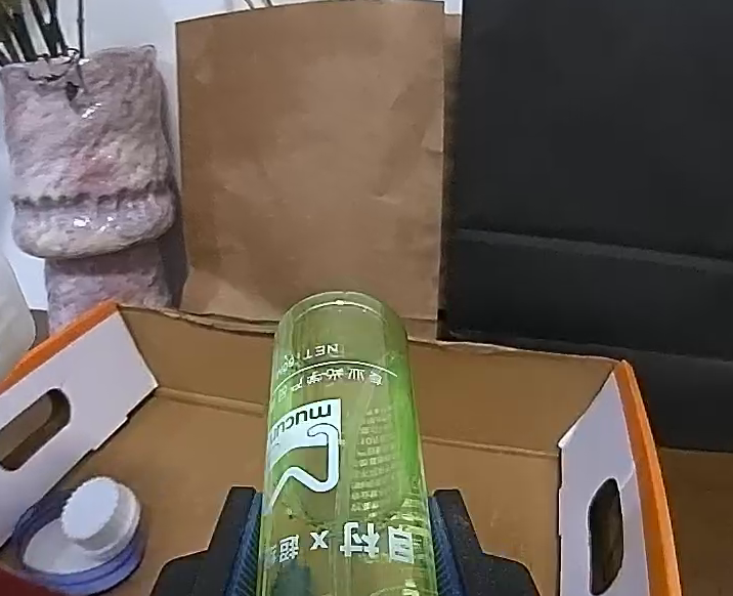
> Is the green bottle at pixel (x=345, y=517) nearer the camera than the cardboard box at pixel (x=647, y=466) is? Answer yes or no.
yes
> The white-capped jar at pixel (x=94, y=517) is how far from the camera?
approx. 10.4 inches
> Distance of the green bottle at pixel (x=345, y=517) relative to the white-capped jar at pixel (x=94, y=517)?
approx. 8.7 inches
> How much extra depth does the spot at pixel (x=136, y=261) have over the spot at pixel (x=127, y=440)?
approx. 3.6 inches
